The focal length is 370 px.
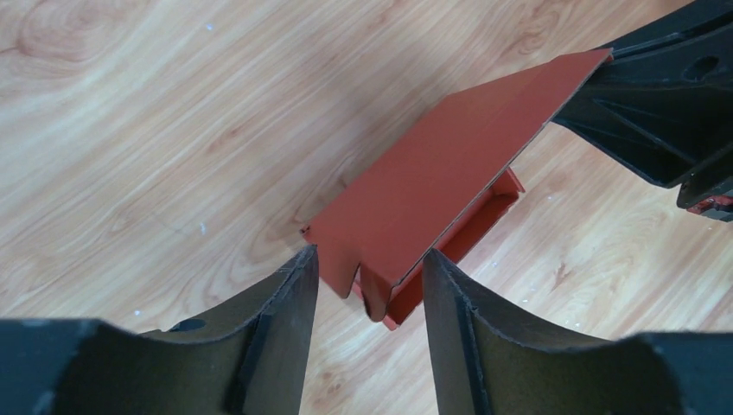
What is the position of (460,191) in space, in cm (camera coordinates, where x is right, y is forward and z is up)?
(3.2, 13.8, 0.7)

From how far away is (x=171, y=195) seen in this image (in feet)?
0.754

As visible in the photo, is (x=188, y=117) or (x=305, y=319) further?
(x=188, y=117)

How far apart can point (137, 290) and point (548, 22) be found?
1.131ft

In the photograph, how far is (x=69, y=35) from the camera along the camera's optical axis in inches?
8.44

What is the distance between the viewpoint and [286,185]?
0.245 metres

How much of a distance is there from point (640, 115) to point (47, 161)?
0.307 m

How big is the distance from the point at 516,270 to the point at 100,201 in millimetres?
285

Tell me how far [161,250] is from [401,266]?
6.89 inches

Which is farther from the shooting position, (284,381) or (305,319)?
(305,319)

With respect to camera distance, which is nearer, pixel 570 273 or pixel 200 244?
pixel 200 244

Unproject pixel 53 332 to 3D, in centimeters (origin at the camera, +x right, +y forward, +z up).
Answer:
(-2.8, 3.3, -1.1)

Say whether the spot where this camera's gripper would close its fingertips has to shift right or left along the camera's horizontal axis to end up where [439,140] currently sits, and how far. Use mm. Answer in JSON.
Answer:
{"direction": "right", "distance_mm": 35}

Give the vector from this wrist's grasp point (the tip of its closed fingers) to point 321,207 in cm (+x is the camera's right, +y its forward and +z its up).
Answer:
(-3.3, 10.1, 2.0)

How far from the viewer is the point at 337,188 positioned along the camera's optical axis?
0.253m

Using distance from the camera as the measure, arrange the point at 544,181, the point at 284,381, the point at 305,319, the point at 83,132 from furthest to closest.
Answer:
the point at 544,181 > the point at 83,132 > the point at 305,319 > the point at 284,381

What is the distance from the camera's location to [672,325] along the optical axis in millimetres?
323

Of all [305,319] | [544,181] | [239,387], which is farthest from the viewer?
[544,181]

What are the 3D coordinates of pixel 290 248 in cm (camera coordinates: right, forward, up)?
(-5.5, 24.7, -2.5)

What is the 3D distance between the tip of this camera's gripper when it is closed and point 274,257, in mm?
116

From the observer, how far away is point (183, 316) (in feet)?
0.768

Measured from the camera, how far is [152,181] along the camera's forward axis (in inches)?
8.94

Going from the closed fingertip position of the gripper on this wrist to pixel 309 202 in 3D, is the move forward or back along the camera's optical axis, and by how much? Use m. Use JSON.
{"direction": "forward", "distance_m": 0.100}

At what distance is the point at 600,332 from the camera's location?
306mm

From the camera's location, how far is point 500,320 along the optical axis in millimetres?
80

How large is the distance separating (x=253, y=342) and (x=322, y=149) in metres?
0.194

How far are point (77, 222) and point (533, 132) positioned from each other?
9.87 inches
